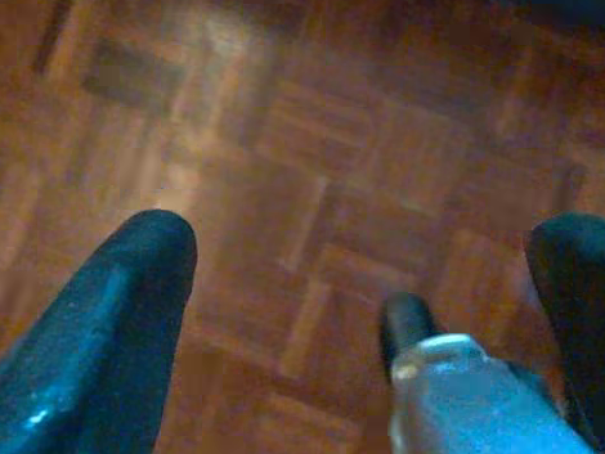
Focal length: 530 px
I'd like the distance from the camera to point (583,282). Measure in cm.
8.2 cm

Could you estimate how far point (530,63) is from the camera (cm)?
64.3 cm

What's the range from the camera to the floor located at (299,131) (cm)?
67.1 cm

Tell me which of point (537,212) and point (140,319) sits nearer to the lens.
point (140,319)

